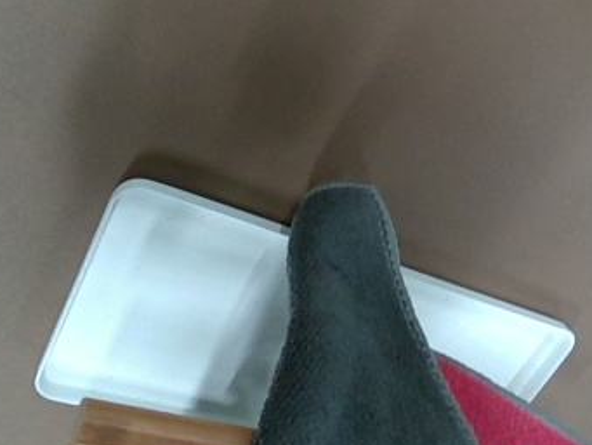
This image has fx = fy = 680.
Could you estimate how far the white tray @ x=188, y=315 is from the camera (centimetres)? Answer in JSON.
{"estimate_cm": 28.9}
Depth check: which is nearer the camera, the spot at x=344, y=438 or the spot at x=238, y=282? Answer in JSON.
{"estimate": "spot at x=344, y=438"}
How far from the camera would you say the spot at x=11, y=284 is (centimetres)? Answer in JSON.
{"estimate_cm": 26.8}
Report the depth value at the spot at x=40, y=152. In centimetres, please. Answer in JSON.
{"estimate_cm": 24.6}
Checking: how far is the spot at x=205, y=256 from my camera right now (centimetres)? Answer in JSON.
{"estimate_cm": 27.6}
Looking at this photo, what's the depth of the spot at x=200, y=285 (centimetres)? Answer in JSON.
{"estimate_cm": 28.3}
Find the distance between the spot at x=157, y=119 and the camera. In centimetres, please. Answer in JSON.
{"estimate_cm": 24.8}
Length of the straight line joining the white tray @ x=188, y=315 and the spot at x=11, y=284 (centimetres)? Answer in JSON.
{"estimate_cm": 7.0}
